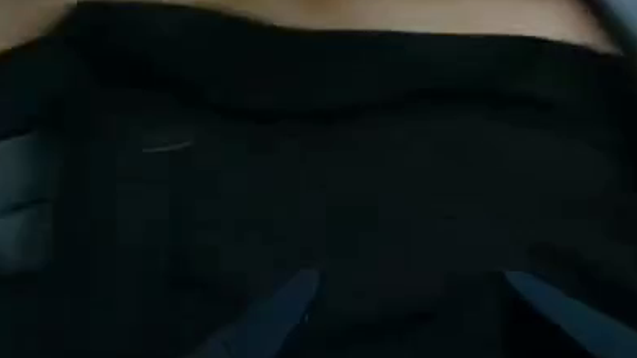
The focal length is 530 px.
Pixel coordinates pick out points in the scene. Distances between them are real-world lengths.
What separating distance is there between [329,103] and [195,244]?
0.140 metres

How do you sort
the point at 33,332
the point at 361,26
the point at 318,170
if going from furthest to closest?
the point at 361,26 > the point at 318,170 > the point at 33,332

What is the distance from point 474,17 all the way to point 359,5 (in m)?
0.114

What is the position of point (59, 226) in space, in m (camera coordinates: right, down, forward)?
(-0.140, 0.026, 0.298)

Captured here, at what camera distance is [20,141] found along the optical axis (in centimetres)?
32.8

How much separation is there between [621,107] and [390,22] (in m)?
0.212

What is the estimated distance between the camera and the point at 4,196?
30.3cm

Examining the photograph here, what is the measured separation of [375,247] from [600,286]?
0.138m

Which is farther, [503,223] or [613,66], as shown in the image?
[613,66]

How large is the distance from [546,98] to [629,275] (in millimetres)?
151

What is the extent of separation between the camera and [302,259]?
0.303 metres

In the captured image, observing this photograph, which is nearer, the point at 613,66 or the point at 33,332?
the point at 33,332

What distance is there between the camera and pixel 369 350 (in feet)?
0.879

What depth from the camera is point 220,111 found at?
364 mm

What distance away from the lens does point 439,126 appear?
38.1 centimetres

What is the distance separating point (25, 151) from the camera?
323 mm

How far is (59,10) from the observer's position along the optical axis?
1.449 feet

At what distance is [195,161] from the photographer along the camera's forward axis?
0.340 m

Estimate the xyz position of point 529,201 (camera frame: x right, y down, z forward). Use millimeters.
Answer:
(141, 15, 346)

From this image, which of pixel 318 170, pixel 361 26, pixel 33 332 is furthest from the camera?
pixel 361 26

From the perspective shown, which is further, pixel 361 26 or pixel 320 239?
pixel 361 26

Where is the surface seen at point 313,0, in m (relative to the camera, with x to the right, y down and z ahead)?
(-0.004, -0.164, 0.498)

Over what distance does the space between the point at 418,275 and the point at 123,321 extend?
158 millimetres
